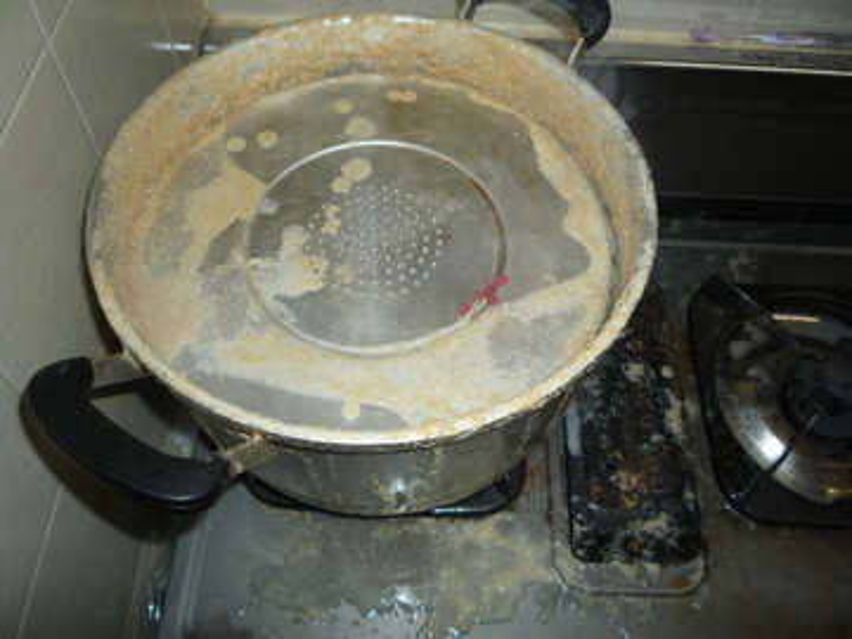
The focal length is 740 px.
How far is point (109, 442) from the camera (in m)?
0.40
